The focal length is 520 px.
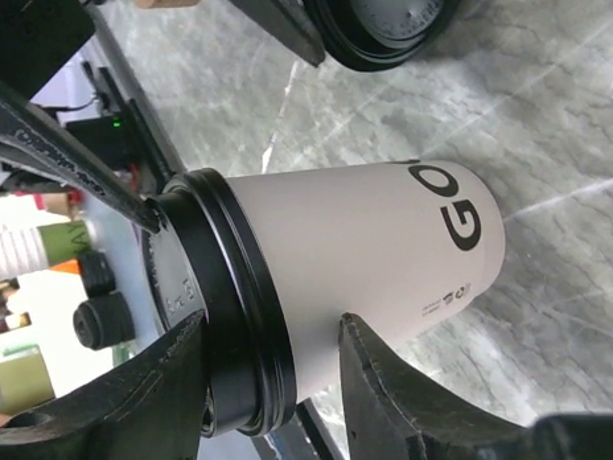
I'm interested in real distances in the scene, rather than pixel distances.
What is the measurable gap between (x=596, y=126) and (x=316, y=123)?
15.3 centimetres

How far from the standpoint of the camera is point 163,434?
91 millimetres

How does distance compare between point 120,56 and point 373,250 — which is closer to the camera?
point 373,250

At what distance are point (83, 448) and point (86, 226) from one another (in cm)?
98.8

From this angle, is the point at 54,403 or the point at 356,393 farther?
the point at 356,393

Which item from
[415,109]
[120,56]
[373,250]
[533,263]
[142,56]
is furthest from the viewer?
[120,56]

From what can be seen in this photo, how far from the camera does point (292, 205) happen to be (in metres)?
0.153

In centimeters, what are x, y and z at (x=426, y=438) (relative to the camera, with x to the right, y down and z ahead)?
(1.4, 2.5, 6.2)

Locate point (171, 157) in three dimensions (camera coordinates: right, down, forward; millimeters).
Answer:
(-131, -69, 504)

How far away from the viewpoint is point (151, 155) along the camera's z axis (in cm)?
53.3

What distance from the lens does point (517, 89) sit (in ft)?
0.597

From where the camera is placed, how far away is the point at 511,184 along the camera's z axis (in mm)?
192

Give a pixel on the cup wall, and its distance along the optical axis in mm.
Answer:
[377, 250], 160 mm

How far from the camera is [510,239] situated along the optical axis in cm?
19.8

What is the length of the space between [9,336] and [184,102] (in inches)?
101.71

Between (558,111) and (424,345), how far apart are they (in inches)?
4.99

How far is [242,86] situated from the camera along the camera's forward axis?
0.348 meters

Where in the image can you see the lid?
(238, 317)

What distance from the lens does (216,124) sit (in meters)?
0.399
